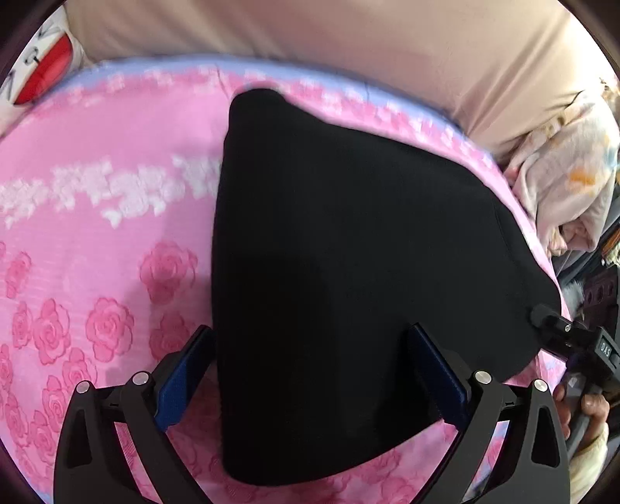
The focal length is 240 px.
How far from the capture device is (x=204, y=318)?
11.2cm

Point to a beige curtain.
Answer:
(310, 35)

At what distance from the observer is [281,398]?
8.7 centimetres

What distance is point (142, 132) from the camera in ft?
0.553

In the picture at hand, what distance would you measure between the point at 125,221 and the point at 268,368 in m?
0.129

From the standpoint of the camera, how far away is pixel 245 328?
0.094 metres

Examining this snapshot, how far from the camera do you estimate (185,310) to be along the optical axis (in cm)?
11.1

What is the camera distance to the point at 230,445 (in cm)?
7.8

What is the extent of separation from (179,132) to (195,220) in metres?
0.117

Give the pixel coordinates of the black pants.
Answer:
[348,252]

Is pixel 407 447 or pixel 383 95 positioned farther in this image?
pixel 383 95

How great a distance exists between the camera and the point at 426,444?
0.099 metres

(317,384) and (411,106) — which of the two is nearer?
(317,384)

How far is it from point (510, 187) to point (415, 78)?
0.433m

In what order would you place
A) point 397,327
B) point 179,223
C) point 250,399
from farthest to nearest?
point 179,223
point 397,327
point 250,399

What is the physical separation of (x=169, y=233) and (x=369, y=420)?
150 mm

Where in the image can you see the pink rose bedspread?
[97, 232]

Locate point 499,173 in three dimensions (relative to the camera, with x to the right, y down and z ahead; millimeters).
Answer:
(557, -253, 513)

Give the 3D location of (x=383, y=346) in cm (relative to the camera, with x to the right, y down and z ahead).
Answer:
(3.4, 4.2, 10.6)

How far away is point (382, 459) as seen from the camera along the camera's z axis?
0.299 ft

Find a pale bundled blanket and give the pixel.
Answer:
(561, 174)
